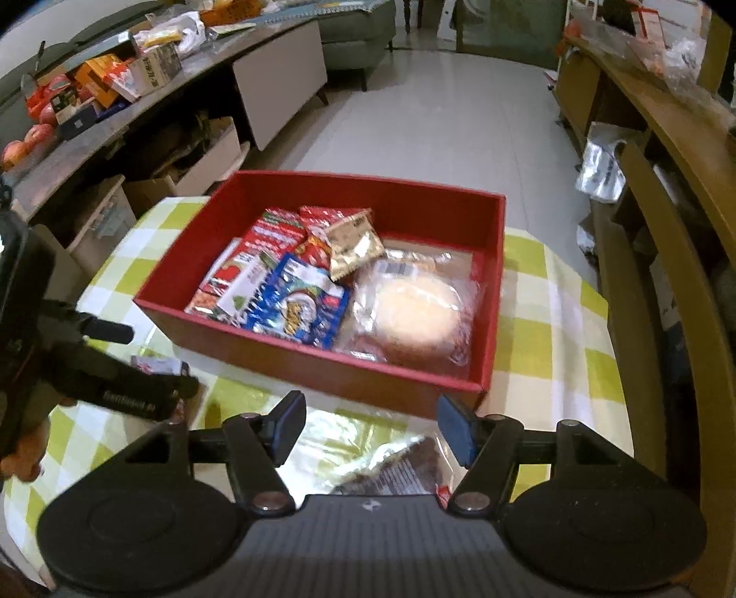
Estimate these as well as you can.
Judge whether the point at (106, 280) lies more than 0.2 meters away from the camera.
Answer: Yes
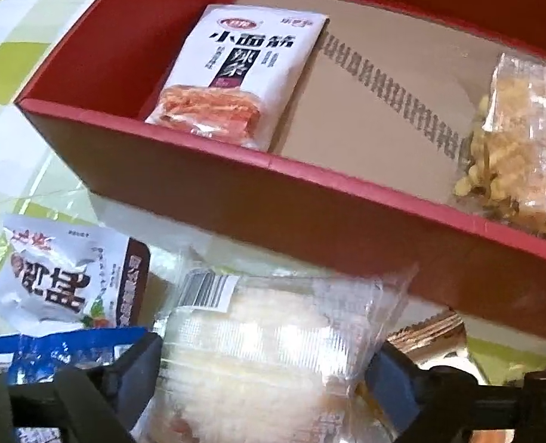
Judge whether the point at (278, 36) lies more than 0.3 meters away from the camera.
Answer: No
